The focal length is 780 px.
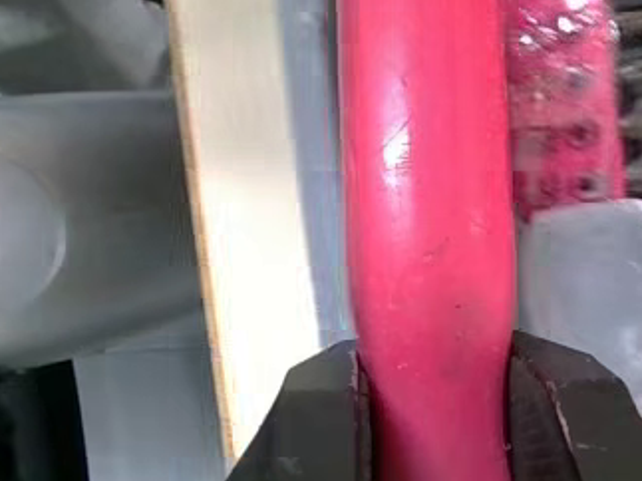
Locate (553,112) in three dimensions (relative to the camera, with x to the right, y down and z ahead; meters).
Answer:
(0.035, -0.019, 0.116)

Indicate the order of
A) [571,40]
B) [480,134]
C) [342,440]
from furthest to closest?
[571,40] → [480,134] → [342,440]

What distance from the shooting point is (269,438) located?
2.81 inches

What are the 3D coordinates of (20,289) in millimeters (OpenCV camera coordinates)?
(-96, 16, 252)

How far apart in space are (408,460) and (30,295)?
199mm

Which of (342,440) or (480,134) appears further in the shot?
(480,134)

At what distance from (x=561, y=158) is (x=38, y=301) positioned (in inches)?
7.58

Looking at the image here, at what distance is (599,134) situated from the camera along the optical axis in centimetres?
11.4

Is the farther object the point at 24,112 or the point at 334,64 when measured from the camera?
the point at 24,112

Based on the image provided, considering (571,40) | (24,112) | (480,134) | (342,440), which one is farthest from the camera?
(24,112)

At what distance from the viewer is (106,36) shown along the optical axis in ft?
1.97

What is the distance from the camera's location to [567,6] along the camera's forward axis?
11.6cm

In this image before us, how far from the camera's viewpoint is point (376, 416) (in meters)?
0.09

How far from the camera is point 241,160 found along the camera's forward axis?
0.491 feet

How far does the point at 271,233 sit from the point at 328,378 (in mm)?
67

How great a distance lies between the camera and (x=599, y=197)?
114 millimetres

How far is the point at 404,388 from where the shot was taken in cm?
8.5

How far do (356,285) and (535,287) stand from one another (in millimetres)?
37

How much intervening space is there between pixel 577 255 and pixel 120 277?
0.19 meters

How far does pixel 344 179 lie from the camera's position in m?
0.10

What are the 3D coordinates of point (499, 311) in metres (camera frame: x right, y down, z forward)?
(0.021, 0.008, 0.088)

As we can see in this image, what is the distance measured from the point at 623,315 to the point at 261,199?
6.9cm

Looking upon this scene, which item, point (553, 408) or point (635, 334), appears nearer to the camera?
point (553, 408)
